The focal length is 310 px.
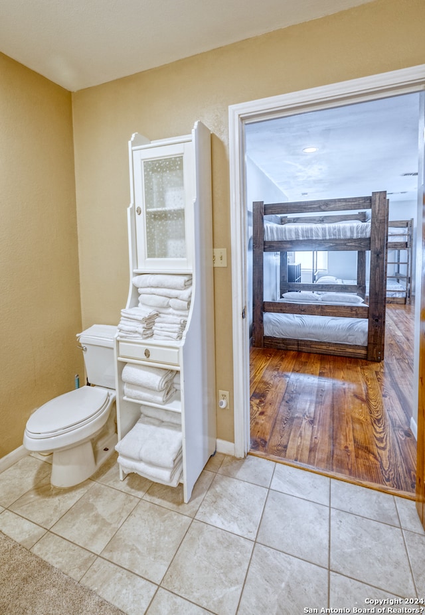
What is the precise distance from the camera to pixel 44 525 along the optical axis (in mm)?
1467

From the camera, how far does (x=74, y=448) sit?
1703mm

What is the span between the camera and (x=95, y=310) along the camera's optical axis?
7.38ft

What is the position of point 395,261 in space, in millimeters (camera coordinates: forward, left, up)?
(7891, -4674, 1188)

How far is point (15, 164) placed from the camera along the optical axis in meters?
1.80

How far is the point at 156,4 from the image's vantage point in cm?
139

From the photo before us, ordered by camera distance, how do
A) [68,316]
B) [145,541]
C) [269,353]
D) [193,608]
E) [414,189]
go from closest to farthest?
1. [193,608]
2. [145,541]
3. [68,316]
4. [269,353]
5. [414,189]

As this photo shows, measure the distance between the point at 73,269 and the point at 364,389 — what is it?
274 cm

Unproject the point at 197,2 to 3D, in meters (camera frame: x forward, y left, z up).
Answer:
(1.38, 0.07, 1.36)

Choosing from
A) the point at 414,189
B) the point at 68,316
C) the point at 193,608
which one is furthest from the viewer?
the point at 414,189

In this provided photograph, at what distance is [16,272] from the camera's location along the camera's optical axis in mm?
1849

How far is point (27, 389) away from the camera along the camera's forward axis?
196cm

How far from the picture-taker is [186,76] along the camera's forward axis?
69.4 inches

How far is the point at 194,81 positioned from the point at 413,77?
3.57 feet

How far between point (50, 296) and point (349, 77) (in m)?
2.09

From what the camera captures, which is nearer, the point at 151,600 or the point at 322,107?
the point at 151,600

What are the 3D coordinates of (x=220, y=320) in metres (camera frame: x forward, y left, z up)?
(1.86, -0.05, -0.08)

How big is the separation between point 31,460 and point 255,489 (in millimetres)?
1398

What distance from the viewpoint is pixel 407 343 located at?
14.2 ft

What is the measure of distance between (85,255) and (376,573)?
2338 mm

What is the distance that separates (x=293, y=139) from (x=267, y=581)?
3.50m

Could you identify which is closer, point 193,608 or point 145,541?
point 193,608

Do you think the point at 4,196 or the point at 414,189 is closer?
the point at 4,196
